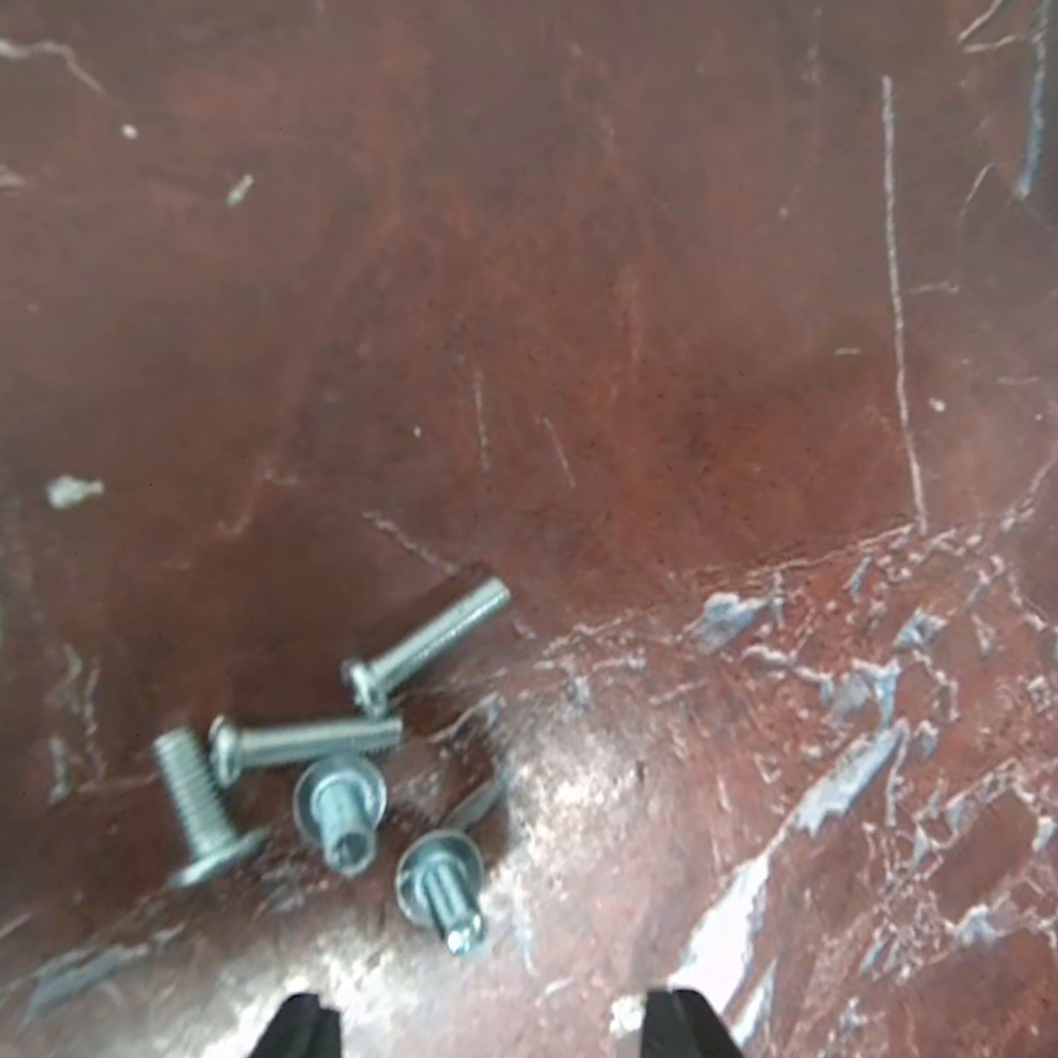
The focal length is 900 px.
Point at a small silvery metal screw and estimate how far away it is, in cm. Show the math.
Position in the image: (379, 673)
Opposite edges: (353, 695), (507, 603)
Span in pixels = √((507 − 353)² + (695 − 603)²) = 179 px
Real span ≈ 2.2 cm
Depth = focal length × real span / span in pixels = 900 × 2.2 / 179 = 11.1 cm
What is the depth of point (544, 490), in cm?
11.8
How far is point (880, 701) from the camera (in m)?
0.136
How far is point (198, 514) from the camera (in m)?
0.107
